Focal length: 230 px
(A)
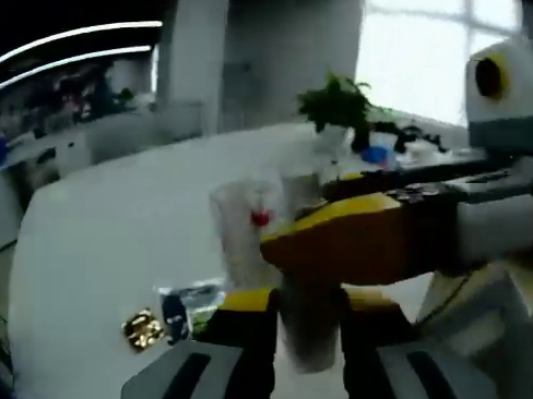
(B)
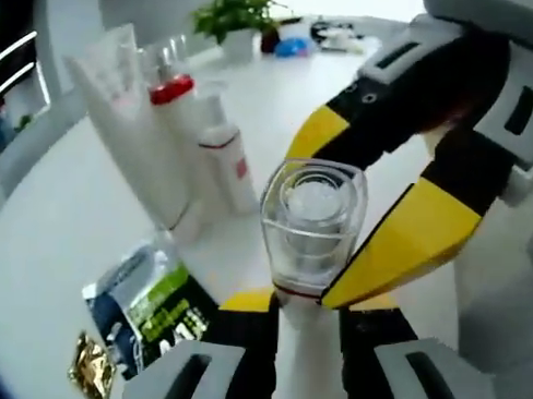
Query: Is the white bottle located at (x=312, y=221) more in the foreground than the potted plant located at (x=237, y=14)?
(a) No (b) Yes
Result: (b) Yes
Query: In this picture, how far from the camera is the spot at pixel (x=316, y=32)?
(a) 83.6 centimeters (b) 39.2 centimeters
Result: (a) 83.6 centimeters
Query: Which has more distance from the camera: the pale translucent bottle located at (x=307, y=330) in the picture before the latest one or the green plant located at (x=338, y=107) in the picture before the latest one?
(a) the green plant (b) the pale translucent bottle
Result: (a) the green plant
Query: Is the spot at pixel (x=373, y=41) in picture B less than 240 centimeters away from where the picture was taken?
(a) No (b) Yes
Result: (b) Yes
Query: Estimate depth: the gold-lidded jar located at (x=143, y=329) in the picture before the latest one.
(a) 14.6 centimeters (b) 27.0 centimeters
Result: (b) 27.0 centimeters
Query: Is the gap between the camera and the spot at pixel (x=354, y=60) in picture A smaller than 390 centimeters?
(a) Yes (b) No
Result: (a) Yes
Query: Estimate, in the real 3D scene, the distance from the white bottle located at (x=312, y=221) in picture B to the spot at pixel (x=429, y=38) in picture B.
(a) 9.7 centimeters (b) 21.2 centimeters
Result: (a) 9.7 centimeters
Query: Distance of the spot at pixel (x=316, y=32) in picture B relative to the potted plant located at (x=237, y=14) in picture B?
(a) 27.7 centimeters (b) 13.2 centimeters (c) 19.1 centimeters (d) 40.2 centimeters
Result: (d) 40.2 centimeters
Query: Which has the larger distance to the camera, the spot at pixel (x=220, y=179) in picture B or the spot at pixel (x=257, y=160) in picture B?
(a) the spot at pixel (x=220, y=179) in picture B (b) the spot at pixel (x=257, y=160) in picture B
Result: (b) the spot at pixel (x=257, y=160) in picture B
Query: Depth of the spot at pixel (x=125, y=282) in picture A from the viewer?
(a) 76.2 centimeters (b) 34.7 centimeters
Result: (b) 34.7 centimeters
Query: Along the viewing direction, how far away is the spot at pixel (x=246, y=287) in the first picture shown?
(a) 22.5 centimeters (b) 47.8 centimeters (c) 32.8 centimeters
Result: (c) 32.8 centimeters
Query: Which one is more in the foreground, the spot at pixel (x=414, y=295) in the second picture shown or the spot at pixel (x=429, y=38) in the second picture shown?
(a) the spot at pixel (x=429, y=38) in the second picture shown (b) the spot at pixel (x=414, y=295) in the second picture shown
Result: (a) the spot at pixel (x=429, y=38) in the second picture shown
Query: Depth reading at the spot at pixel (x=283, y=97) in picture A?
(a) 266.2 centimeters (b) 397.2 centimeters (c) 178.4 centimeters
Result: (a) 266.2 centimeters
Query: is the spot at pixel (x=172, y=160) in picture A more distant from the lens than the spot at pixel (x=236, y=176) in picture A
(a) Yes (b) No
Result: (a) Yes
